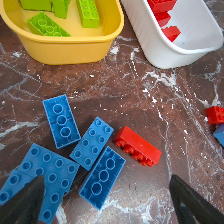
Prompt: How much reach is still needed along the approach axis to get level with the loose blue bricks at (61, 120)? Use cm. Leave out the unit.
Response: 8.9

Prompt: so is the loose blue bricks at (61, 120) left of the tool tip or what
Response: Yep

